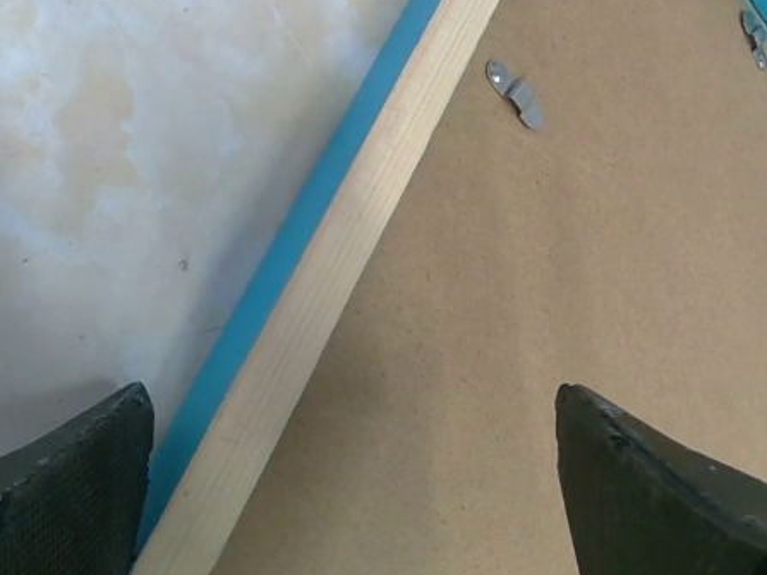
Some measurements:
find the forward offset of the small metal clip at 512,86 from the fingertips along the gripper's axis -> 10.4 cm.
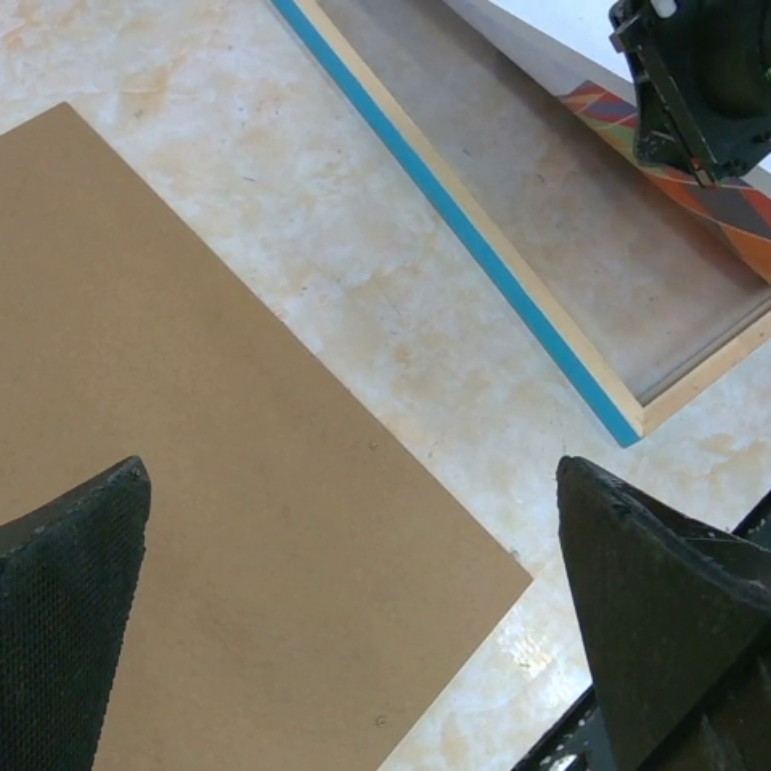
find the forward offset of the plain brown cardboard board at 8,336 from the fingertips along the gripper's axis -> 18.1 cm.
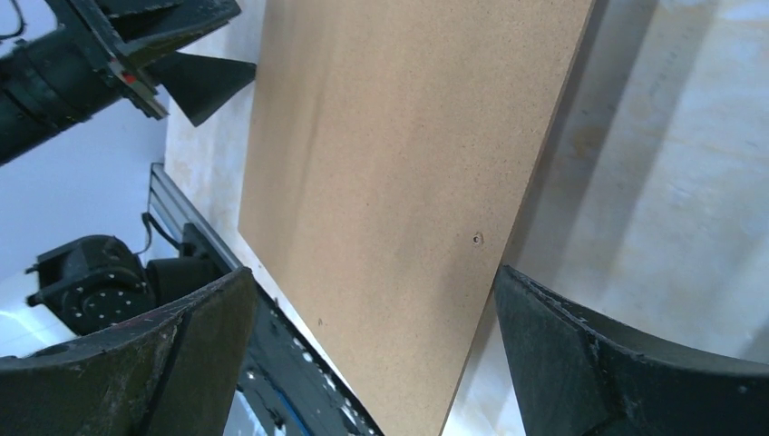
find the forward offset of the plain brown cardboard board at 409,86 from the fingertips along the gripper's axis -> 11.5 cm.
